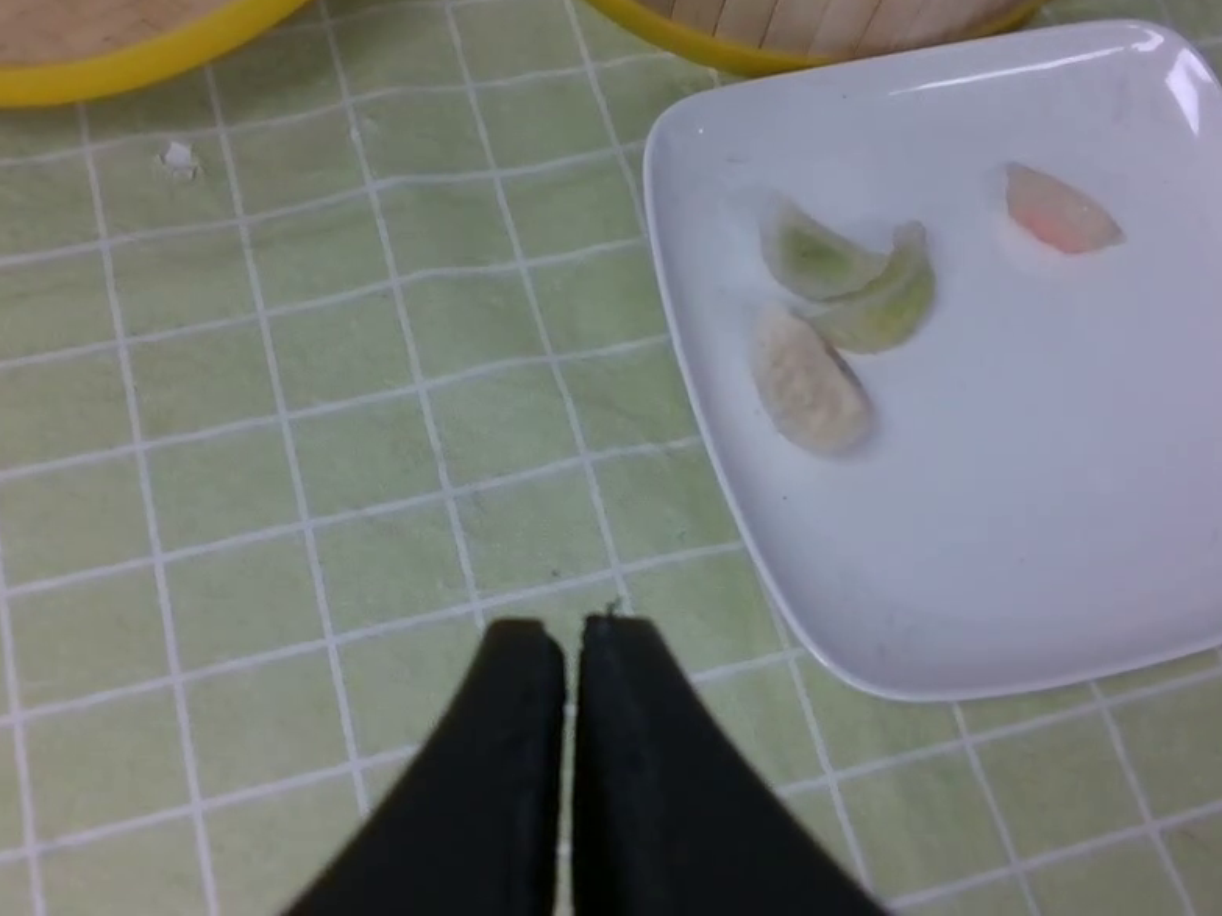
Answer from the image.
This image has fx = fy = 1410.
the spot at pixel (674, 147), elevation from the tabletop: 20 mm
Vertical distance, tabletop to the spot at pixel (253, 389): 0 mm
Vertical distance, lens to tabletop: 448 mm
